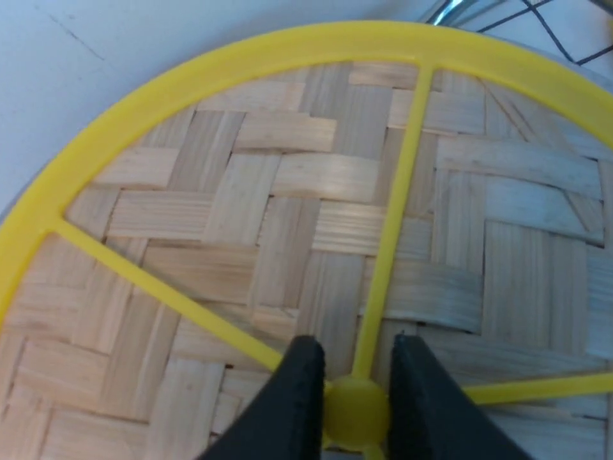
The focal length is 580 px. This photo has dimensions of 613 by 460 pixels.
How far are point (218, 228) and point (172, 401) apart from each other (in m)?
0.041

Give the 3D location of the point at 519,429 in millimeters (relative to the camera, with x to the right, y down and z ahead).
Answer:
(43, 40, 113)

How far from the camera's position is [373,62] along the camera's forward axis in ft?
0.527

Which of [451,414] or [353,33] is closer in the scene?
[451,414]

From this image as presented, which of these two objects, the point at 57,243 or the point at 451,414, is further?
the point at 57,243

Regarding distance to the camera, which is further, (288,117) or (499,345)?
(288,117)

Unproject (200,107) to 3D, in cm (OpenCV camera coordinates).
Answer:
(-2.9, -3.4, 16.4)

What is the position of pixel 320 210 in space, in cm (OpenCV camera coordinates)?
(0.3, -0.5, 13.9)

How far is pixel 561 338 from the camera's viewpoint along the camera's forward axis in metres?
0.122

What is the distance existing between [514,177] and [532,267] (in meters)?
0.023

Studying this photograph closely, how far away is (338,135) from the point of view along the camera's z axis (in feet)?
0.491

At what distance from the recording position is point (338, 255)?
0.133 metres

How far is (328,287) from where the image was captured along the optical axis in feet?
0.426

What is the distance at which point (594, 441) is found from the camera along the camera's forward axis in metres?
0.113

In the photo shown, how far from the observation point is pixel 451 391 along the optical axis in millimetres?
90

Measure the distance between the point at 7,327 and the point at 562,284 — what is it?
5.17 inches

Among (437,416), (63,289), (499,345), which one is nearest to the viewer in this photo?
(437,416)

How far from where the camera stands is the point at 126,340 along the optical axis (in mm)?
136

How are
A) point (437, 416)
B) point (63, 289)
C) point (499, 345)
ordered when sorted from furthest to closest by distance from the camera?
point (63, 289) > point (499, 345) > point (437, 416)

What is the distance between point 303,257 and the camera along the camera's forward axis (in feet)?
0.441

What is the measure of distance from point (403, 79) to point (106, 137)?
8.2cm

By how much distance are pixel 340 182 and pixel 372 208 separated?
0.036 feet

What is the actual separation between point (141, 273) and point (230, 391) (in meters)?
0.037
